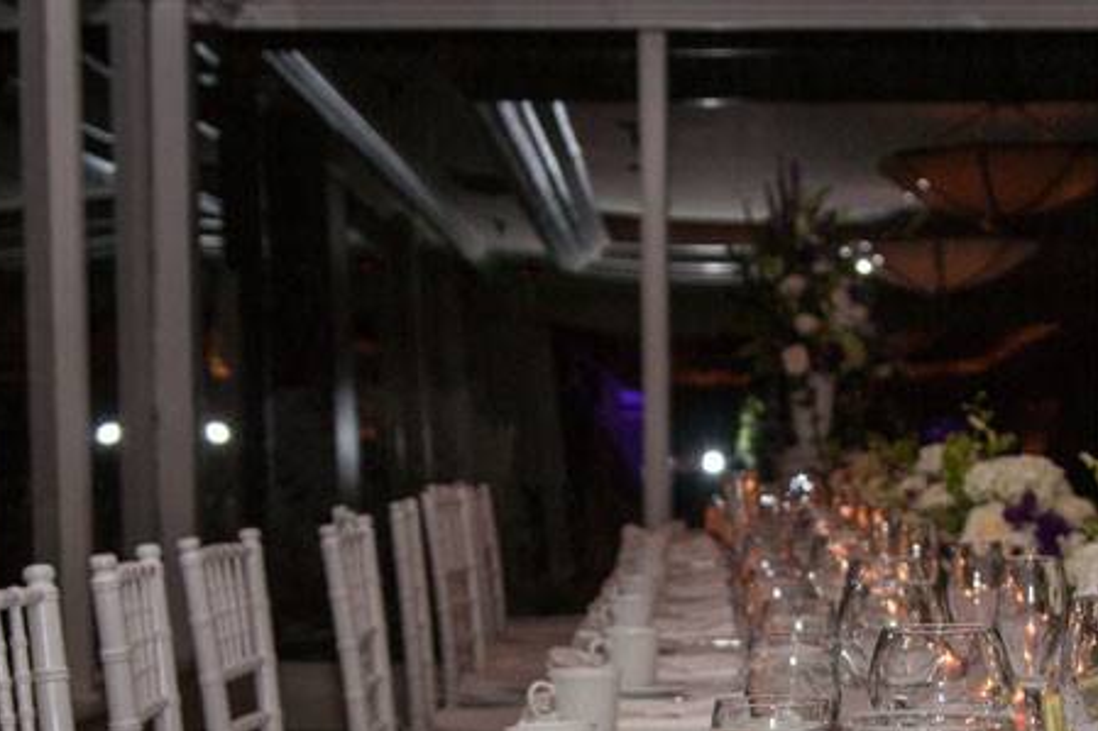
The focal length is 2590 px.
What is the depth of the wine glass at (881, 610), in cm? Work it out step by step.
Endpoints: (931, 580), (837, 689)
Actual size ≈ 15.0 cm
Size in pixels = sqrt((931 - 837)^2 + (689 - 580)^2) = 144 px
Distance = focal length * actual size / size in pixels = 2590 * 15.0 / 144 = 269.8 cm
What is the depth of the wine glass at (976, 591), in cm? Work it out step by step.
Endpoints: (973, 547), (973, 624)
Actual size ≈ 8.1 cm
Size in pixels = 624 - 547 = 77 px
Distance = focal length * actual size / size in pixels = 2590 * 8.1 / 77 = 272.5 cm
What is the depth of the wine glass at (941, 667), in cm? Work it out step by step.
Endpoints: (867, 674), (1010, 670)
Actual size ≈ 10.9 cm
Size in pixels = sqrt((1010 - 867)^2 + (674 - 670)^2) = 143 px
Distance = focal length * actual size / size in pixels = 2590 * 10.9 / 143 = 197.4 cm
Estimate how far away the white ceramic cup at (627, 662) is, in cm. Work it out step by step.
Endpoints: (630, 625), (630, 692)
Actual size ≈ 9.0 cm
Size in pixels = 692 - 625 = 67 px
Distance = focal length * actual size / size in pixels = 2590 * 9.0 / 67 = 347.9 cm
